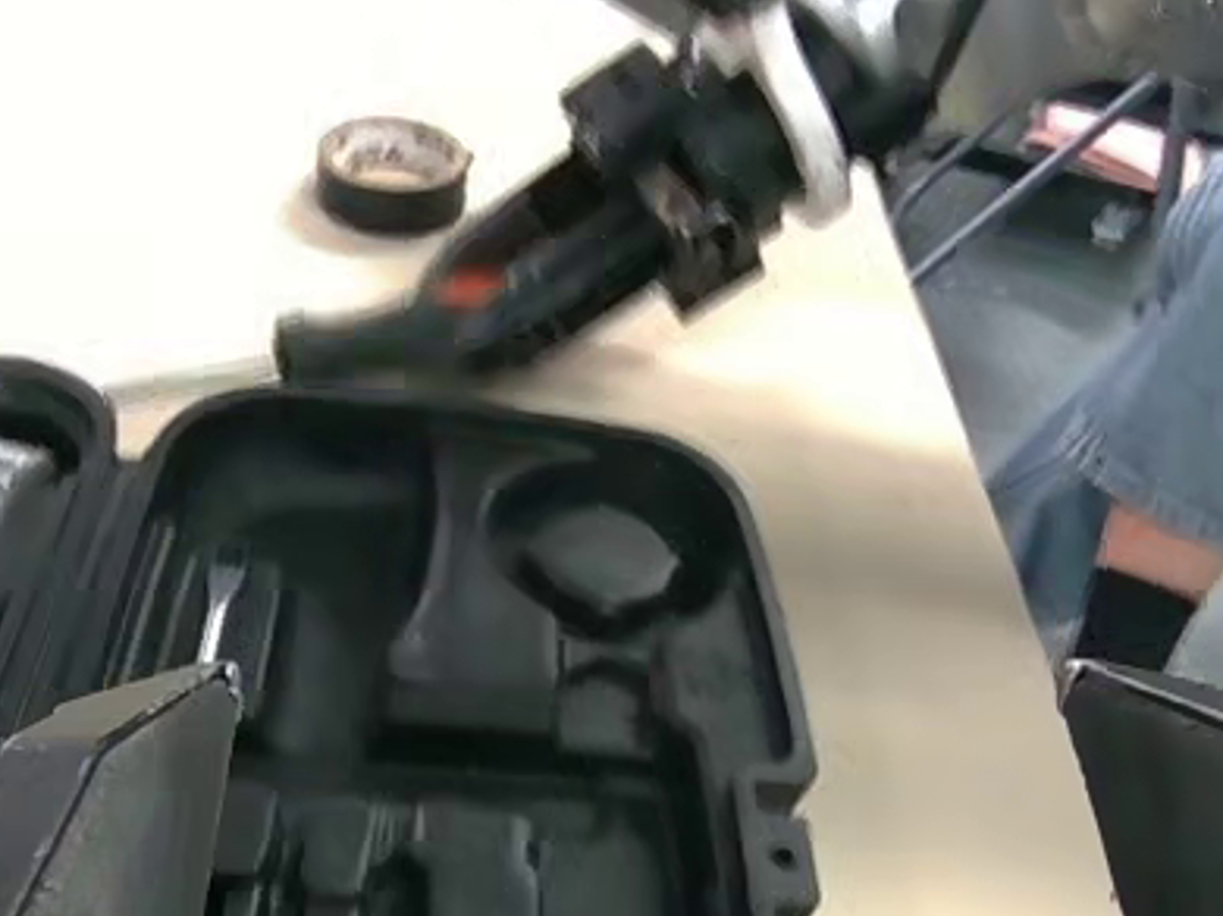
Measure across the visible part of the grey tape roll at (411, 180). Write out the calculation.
Real size ≈ 4.4 cm
Opposite edges: (318, 163), (463, 190)
Apparent size = √((463 − 318)² + (190 − 163)²) = 147 px
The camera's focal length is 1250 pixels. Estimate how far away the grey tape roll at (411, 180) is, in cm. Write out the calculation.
Distance = focal length × real size / apparent size = 1250 × 4.4 / 147 = 37.4 cm
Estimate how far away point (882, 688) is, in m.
0.287
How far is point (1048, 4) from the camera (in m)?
0.303
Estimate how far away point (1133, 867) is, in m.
0.091
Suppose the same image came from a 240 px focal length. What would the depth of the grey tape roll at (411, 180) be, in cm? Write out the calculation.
Distance = focal length × real size / apparent size = 240 × 4.4 / 147 = 7.2 cm
